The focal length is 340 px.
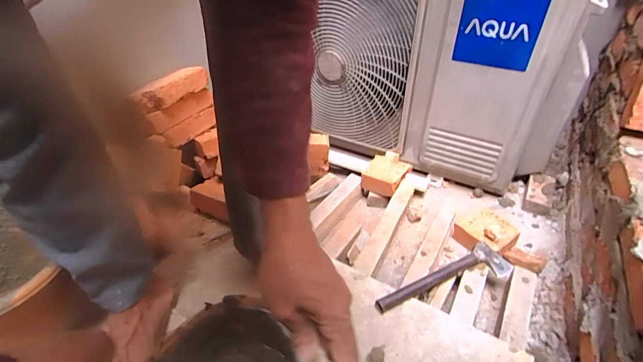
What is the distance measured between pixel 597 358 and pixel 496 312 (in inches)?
8.50

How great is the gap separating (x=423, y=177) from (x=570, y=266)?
0.385 meters

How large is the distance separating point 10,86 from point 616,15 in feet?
4.027

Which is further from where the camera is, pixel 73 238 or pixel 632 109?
pixel 632 109

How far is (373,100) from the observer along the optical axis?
91.7 cm

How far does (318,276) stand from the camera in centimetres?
27.8

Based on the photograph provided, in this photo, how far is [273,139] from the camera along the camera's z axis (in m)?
0.279

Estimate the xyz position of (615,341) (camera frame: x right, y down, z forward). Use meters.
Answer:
(0.359, 0.196, 0.420)

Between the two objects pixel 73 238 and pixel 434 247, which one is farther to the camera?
pixel 434 247

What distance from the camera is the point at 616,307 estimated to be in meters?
0.441

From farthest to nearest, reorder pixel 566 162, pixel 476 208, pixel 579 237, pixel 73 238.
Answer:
pixel 566 162 > pixel 476 208 > pixel 579 237 > pixel 73 238

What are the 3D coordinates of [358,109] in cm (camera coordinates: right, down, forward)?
(10.4, -19.9, 95.8)

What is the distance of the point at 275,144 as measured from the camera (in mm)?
279

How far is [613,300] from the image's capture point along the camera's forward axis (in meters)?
0.459

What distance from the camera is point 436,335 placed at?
21.85 inches

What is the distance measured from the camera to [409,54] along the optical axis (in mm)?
797

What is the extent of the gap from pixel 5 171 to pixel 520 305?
0.755 meters

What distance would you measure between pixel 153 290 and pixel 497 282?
0.651 m

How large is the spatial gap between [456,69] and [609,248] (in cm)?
44.5

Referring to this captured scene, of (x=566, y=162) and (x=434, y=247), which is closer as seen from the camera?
(x=434, y=247)

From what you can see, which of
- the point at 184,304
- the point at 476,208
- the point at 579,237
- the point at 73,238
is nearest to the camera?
the point at 73,238

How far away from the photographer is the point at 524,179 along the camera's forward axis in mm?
925

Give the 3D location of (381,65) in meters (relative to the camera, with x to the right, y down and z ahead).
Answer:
(0.150, -0.290, 0.864)
